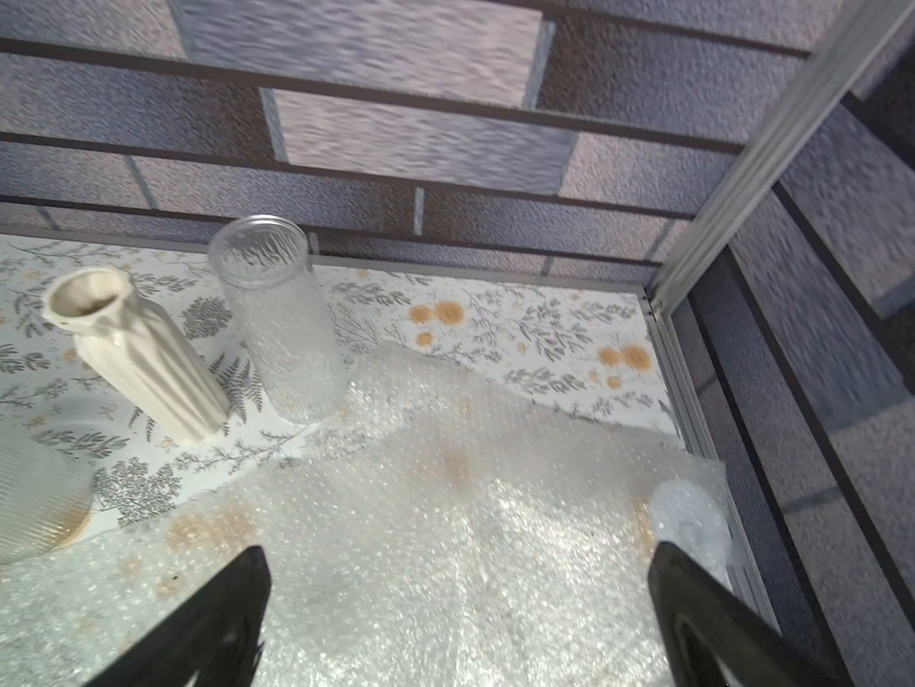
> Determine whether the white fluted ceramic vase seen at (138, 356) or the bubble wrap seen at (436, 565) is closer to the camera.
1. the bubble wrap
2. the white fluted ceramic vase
2. the white fluted ceramic vase
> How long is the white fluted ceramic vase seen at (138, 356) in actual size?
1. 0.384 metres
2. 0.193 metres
2. 0.193 metres
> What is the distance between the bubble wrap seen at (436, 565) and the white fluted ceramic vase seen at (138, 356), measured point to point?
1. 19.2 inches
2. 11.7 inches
2. 11.7 inches
